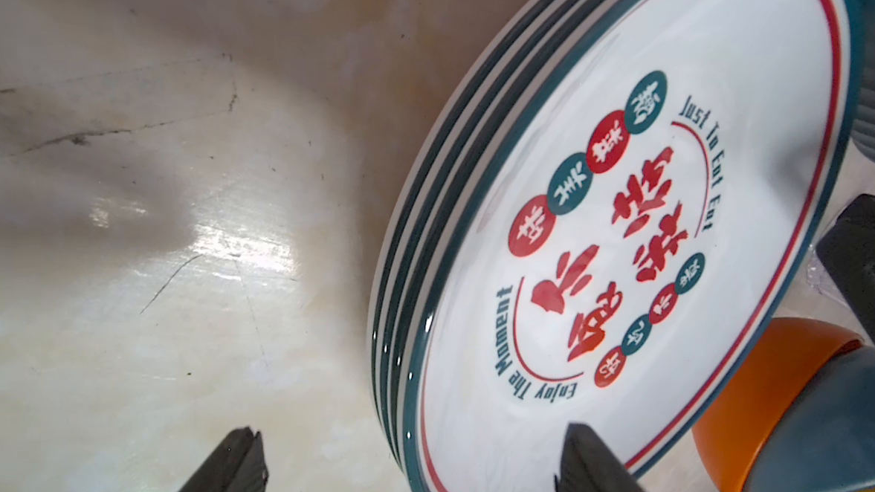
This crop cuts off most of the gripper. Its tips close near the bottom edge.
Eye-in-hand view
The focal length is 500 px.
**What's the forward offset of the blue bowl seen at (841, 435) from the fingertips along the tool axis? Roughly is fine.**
9 cm

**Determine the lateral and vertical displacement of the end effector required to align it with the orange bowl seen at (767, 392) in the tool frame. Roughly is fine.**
Right by 19 cm; down by 12 cm

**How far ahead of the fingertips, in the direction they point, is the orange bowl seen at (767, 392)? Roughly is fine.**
12 cm

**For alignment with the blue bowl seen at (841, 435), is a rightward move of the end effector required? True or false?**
True

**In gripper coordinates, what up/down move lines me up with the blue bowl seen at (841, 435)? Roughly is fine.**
Down by 11 cm

